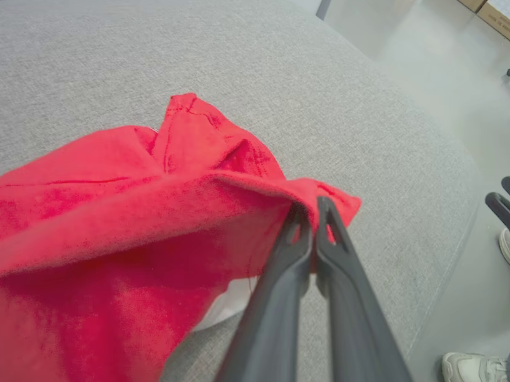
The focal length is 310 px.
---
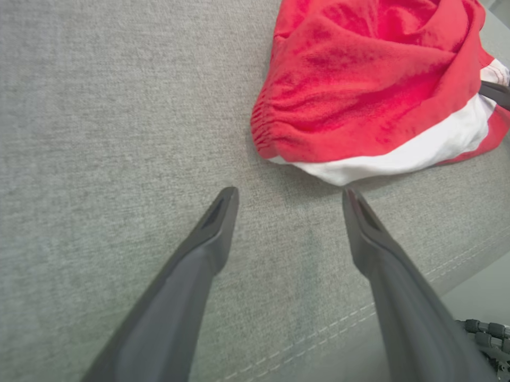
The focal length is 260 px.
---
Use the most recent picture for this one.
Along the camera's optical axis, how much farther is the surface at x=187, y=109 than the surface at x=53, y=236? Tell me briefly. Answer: About 29 millimeters further away.
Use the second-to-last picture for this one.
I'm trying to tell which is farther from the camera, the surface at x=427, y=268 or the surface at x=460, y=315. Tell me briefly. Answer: Farther: the surface at x=460, y=315
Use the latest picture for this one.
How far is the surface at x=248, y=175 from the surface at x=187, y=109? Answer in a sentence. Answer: It's about 42 millimeters.
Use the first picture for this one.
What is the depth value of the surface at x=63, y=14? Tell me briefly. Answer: About 309 millimeters from the camera.
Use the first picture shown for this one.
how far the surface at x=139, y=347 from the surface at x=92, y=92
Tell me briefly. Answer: Best guess: 198 millimeters.
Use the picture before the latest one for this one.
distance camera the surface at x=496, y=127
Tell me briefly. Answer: Close to 1432 millimeters.
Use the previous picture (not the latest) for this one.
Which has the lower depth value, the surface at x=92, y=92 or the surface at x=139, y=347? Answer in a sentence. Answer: The surface at x=139, y=347 is closer.
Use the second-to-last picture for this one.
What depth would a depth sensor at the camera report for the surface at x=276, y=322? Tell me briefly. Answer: Maybe 63 millimeters.
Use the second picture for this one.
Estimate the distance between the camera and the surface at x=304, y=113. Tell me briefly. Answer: Around 105 millimeters.
